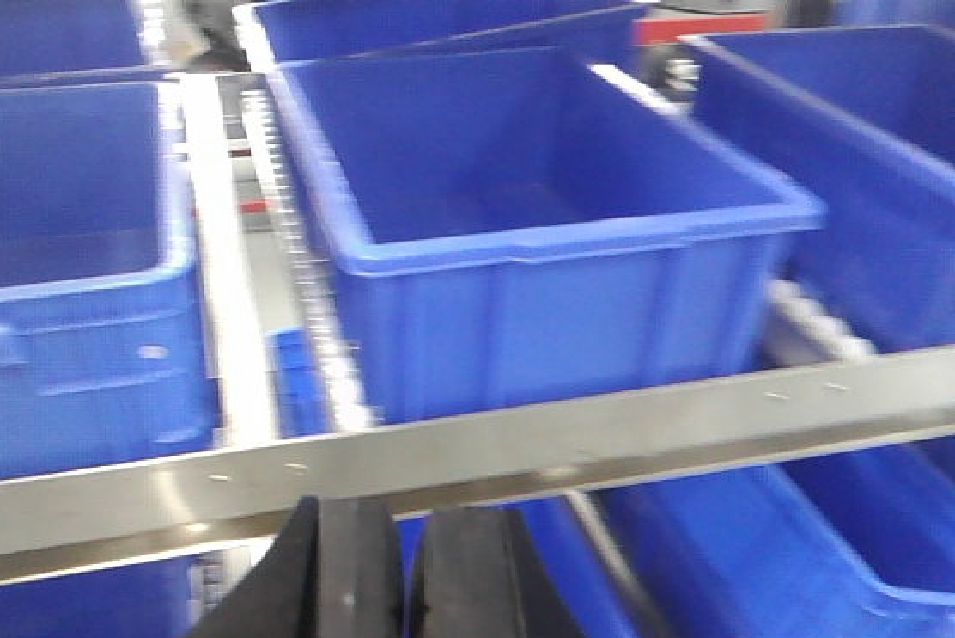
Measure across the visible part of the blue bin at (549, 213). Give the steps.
Physical size ≈ 35.7 cm
Edges: (326, 245), (784, 180)
Apparent size = √((784 - 326)² + (245 - 180)²) = 463 px
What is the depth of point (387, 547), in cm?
10.8
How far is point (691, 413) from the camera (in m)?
0.696
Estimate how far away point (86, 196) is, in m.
0.891
